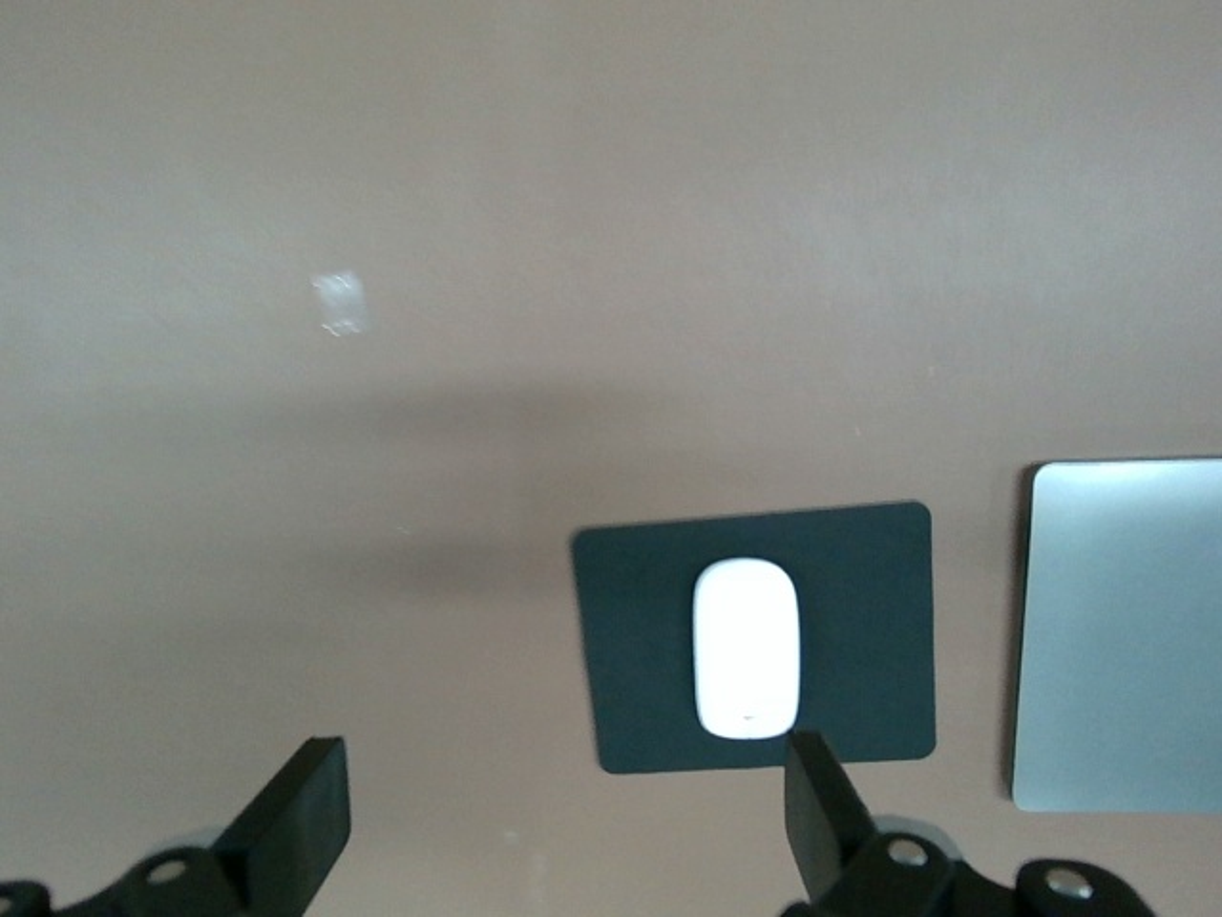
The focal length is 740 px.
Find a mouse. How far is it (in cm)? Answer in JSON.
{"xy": [745, 600], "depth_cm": 42.2}
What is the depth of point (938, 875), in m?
0.099
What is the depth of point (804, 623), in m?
0.438
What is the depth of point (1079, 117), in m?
0.371
